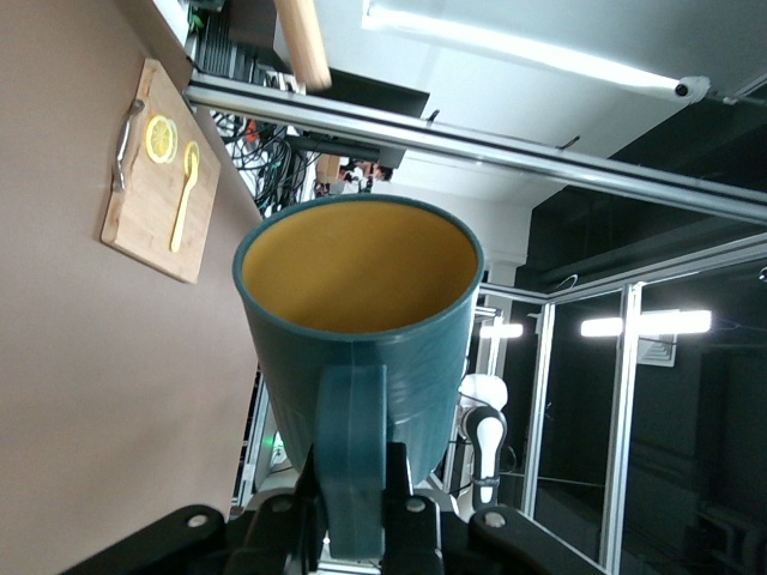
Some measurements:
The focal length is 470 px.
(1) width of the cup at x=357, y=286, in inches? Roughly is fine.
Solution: Roughly 3 inches.
